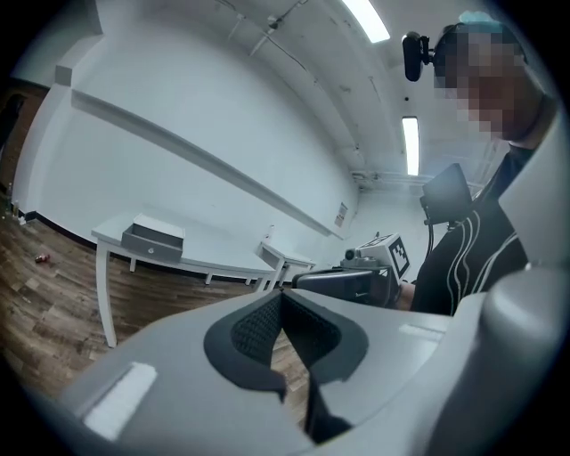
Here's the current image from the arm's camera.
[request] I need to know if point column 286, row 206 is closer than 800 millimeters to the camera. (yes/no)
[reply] no
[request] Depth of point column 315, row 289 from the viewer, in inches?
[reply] 5.7 inches
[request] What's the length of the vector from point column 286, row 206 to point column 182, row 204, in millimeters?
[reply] 1367 millimeters
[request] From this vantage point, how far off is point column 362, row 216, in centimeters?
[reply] 312.5 centimeters
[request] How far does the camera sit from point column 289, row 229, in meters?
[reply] 2.151 meters
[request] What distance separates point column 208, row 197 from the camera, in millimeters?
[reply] 1336 millimeters
